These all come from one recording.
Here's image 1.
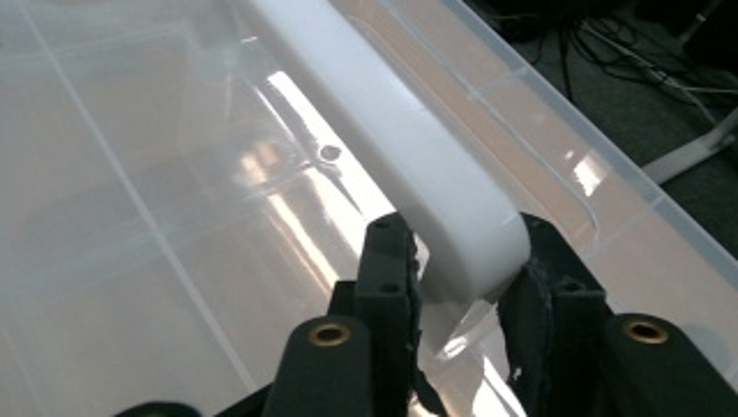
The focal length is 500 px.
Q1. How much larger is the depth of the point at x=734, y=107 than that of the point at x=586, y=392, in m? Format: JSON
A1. {"answer_m": 1.52}

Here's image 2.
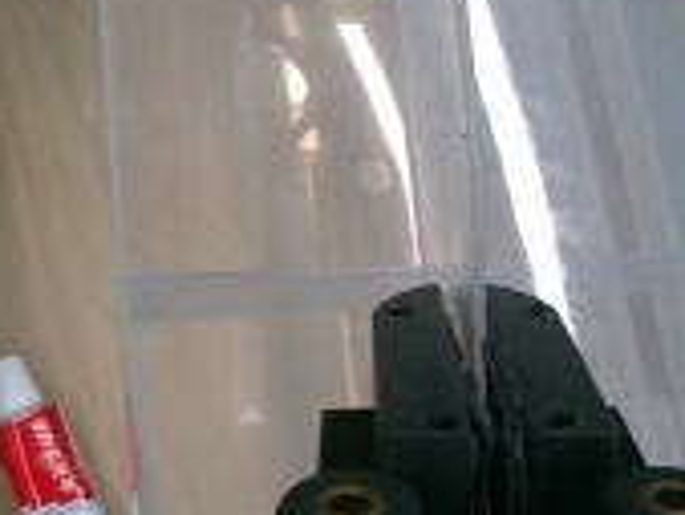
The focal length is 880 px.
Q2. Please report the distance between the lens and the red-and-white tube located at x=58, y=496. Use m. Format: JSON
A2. {"answer_m": 0.24}

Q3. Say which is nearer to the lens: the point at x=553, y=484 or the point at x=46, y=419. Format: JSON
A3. {"answer": "point at x=553, y=484"}

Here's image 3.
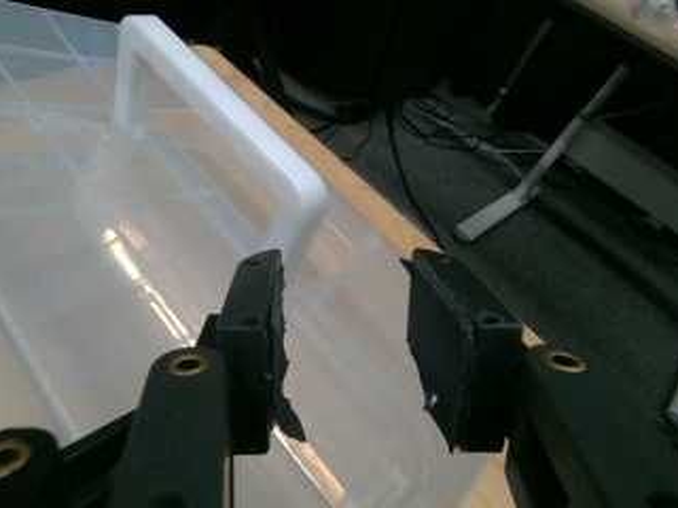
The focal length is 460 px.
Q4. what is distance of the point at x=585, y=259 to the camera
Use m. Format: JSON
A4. {"answer_m": 1.65}

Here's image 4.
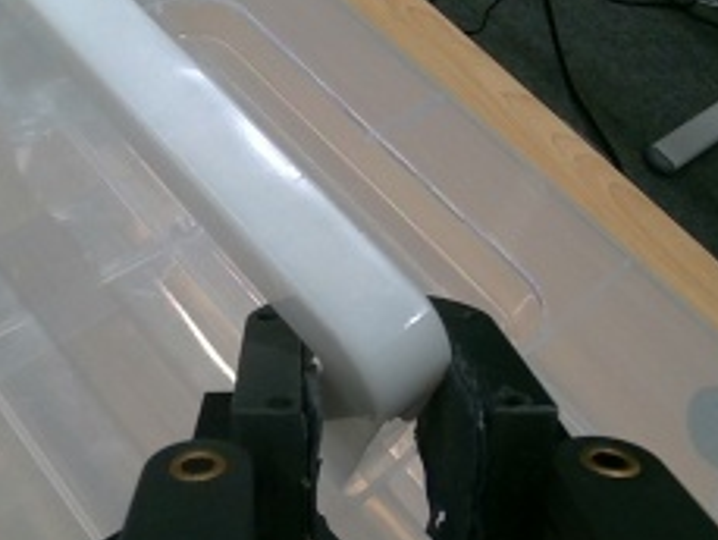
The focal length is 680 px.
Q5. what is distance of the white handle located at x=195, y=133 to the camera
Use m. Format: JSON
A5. {"answer_m": 0.10}

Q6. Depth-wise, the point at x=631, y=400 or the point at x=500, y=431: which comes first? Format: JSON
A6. {"answer": "point at x=500, y=431"}

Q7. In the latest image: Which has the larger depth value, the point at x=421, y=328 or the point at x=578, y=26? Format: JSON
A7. {"answer": "point at x=578, y=26"}

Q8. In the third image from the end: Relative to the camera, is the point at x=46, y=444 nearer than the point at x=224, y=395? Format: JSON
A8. {"answer": true}

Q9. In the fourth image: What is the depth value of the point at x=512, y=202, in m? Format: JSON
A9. {"answer_m": 0.40}

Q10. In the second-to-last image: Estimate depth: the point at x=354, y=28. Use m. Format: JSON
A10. {"answer_m": 1.56}

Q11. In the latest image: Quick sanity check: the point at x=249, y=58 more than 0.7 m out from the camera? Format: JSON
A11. {"answer": false}

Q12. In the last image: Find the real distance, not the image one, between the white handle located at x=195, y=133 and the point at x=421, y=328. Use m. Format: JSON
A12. {"answer_m": 0.04}

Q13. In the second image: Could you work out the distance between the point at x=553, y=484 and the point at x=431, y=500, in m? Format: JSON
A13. {"answer_m": 0.01}

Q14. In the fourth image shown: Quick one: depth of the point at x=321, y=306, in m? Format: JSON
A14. {"answer_m": 0.09}

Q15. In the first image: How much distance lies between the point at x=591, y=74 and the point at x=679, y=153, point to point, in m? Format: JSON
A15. {"answer_m": 0.38}

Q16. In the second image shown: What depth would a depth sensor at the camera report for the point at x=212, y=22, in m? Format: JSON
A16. {"answer_m": 0.33}

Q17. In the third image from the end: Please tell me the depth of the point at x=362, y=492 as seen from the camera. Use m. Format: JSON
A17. {"answer_m": 0.07}

